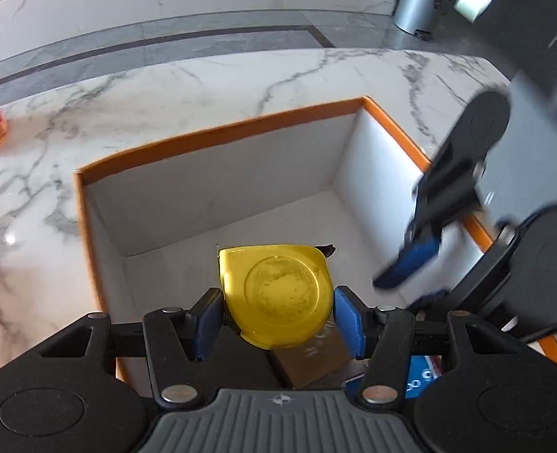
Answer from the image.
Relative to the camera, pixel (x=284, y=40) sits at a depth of 130 cm.
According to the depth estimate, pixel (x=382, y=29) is 155 cm from the camera.
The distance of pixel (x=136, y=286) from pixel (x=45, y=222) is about 13 cm.
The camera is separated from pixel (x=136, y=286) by 26 cm.
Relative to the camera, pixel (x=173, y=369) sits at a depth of 7 cm.
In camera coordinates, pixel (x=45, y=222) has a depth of 28 cm.
